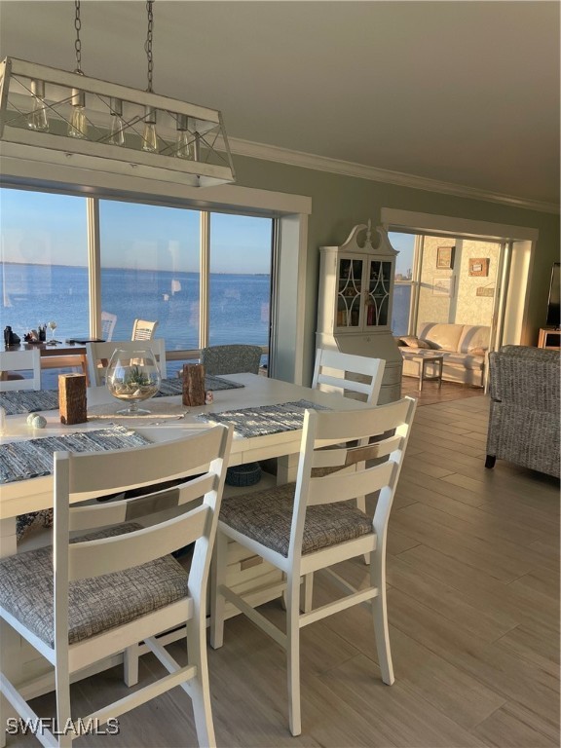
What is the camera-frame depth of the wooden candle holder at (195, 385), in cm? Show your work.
Edges: (193, 363), (194, 407)
Physical span across the line of sight ≈ 17.8 cm
Apparent span = sqrt((194 - 193)^2 + (407 - 363)^2) = 44 px
Focal length ≈ 550 px
Depth = focal length * physical span / apparent span = 550 * 17.8 / 44 = 222.5 cm
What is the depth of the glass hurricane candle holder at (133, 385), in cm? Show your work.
Edges: (133, 349), (133, 415)
Physical span across the line of sight ≈ 24.5 cm
Apparent span = 415 - 349 = 66 px
Depth = focal length * physical span / apparent span = 550 * 24.5 / 66 = 204.2 cm
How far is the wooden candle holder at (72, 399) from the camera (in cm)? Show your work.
Edges: (72, 373), (73, 425)
Physical span across the line of sight ≈ 18.3 cm
Apparent span = sqrt((73 - 72)^2 + (425 - 373)^2) = 52 px
Depth = focal length * physical span / apparent span = 550 * 18.3 / 52 = 193.6 cm
